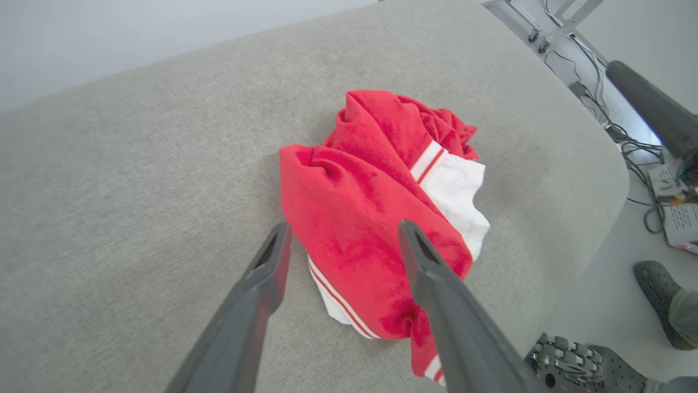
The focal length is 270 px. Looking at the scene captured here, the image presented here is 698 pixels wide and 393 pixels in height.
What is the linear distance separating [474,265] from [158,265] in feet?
0.95

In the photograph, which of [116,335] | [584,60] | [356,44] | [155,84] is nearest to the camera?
[116,335]

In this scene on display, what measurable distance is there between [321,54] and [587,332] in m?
0.94

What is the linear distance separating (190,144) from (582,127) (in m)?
0.59

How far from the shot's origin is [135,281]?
0.643 ft

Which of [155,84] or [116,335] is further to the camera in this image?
[155,84]

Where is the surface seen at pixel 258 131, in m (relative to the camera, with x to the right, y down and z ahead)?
(-0.090, -0.059, 0.270)

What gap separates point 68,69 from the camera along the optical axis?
0.34 metres

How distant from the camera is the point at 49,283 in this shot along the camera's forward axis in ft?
0.60

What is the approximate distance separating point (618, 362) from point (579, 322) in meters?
0.11

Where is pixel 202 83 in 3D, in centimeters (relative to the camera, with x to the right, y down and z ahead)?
(-15.7, -11.4, 28.4)

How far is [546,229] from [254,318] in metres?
0.39

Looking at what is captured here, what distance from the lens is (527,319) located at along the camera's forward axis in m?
0.29

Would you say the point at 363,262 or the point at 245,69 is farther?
the point at 245,69

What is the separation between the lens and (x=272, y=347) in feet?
0.67

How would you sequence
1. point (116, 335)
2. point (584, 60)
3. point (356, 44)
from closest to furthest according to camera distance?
point (116, 335)
point (356, 44)
point (584, 60)

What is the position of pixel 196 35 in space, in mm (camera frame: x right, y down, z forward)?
(-244, -247, 421)

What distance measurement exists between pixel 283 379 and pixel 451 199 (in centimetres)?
20.0

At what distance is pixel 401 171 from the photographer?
20.8 centimetres

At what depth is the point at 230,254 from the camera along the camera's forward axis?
21.9 cm

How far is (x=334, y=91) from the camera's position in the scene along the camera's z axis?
31.2cm

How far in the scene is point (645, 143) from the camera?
1.13 metres

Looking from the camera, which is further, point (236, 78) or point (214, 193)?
point (236, 78)
